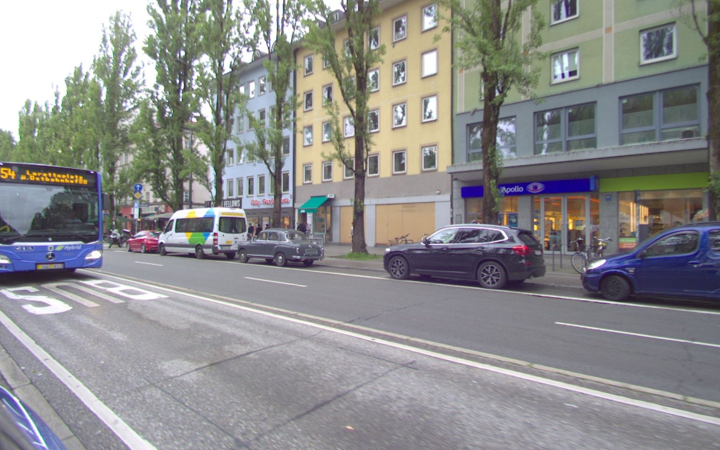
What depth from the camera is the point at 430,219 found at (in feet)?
80.2

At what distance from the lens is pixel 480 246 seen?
10.8m

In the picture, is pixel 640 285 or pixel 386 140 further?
pixel 386 140

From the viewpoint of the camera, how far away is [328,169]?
31.3 metres

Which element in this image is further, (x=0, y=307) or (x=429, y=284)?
(x=429, y=284)

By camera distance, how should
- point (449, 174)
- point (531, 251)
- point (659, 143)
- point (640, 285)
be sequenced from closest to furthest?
point (640, 285)
point (531, 251)
point (659, 143)
point (449, 174)

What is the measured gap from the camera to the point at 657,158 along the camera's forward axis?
1654 cm

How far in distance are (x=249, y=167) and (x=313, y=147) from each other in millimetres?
8705

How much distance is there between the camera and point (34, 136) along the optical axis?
234 ft

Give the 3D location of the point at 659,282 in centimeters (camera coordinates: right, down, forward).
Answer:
(611, 114, 843)

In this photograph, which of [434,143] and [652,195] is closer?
[652,195]

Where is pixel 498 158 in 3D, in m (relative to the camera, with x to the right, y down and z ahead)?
(5.40, -2.53, 15.86)

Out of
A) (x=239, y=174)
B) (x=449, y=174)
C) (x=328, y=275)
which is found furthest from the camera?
(x=239, y=174)

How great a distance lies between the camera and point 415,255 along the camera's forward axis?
11.8 meters

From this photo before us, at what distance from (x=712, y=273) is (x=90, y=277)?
14.7 meters

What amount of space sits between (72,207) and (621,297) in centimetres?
1468

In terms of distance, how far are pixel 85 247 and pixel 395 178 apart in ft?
61.2

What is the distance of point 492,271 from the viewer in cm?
1043

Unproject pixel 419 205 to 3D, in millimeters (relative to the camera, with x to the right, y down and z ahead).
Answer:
(3678, -1181, 24923)

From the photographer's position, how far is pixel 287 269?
1549 cm

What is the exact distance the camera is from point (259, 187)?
119ft

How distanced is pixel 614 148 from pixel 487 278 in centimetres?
1039

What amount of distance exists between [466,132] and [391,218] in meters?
7.04
